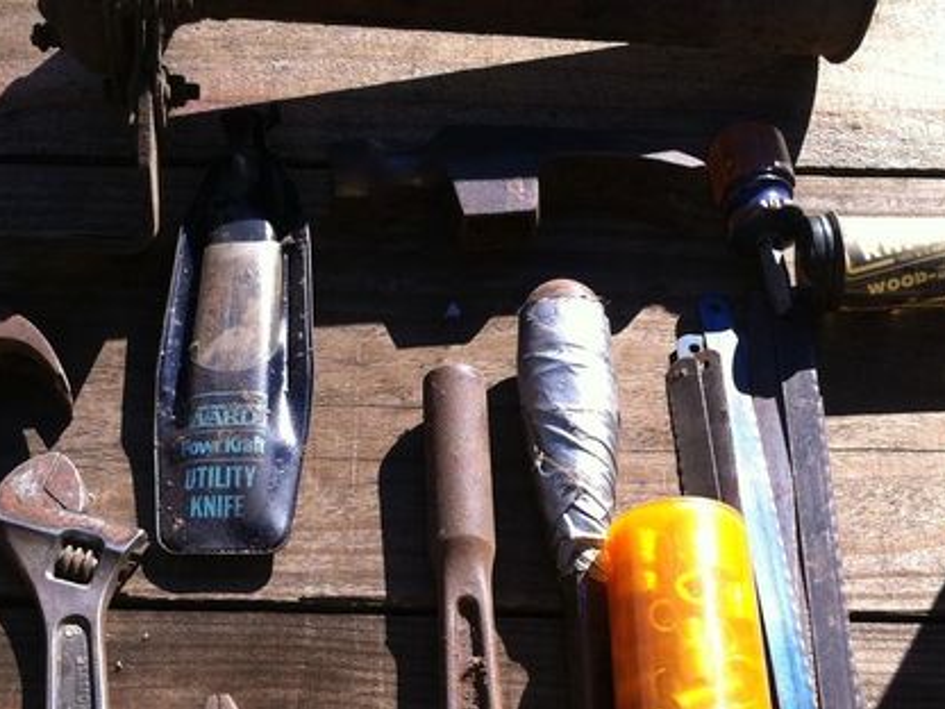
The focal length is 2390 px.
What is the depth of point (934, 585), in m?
0.814
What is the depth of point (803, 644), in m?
0.794
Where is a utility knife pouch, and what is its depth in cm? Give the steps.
Location: (237, 360)
Edge pixels: (219, 551), (255, 119)
Size in pixels = √((255 - 219)² + (551 - 119)²) = 433 px
Actual size ≈ 15.3 cm
Distance = focal length × actual size / size in pixels = 2390 × 15.3 / 433 = 84.5 cm
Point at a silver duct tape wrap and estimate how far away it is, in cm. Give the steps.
Location: (569, 416)
Edge pixels: (559, 282), (580, 573)
Size in pixels = √((580 - 559)² + (573 - 282)²) = 292 px
Actual size ≈ 10.0 cm
Distance = focal length × actual size / size in pixels = 2390 × 10.0 / 292 = 81.8 cm
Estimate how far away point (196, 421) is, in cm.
83.3
